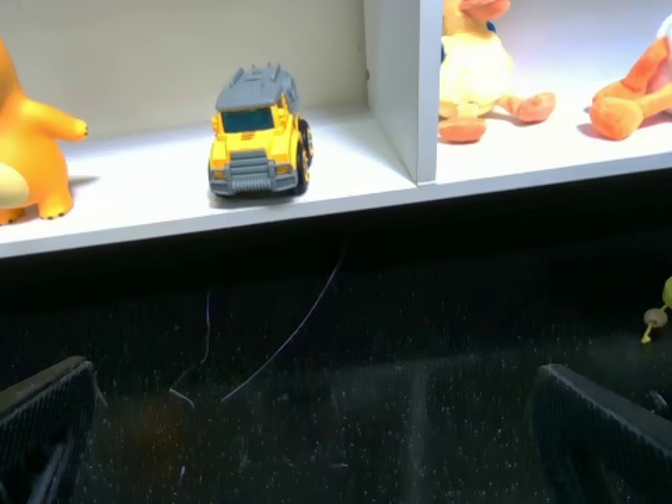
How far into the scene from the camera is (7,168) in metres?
0.271

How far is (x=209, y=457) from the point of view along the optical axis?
0.818 ft

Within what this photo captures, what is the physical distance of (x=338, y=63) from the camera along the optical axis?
0.439 meters

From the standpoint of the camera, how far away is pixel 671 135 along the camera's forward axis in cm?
33.4

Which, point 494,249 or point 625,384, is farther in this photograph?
point 494,249

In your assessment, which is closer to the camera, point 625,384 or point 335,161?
point 625,384

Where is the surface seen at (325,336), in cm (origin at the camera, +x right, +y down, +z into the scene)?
(-0.8, 6.0, 32.5)

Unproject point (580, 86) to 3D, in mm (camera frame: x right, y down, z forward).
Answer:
(219, -150, 435)

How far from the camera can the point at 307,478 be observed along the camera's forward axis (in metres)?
0.238

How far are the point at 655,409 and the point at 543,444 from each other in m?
0.216

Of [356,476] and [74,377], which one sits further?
[356,476]

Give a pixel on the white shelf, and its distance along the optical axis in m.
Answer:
[129, 210], 0.304 m

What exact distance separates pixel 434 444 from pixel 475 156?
0.196m

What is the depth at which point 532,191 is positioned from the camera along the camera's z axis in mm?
469

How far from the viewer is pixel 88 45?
0.397m

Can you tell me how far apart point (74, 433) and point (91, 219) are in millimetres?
250

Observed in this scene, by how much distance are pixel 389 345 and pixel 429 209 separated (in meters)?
0.188

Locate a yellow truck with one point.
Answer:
(256, 133)

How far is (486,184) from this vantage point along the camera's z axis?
31.0 centimetres

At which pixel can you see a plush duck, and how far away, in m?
[478, 63], 0.358 m
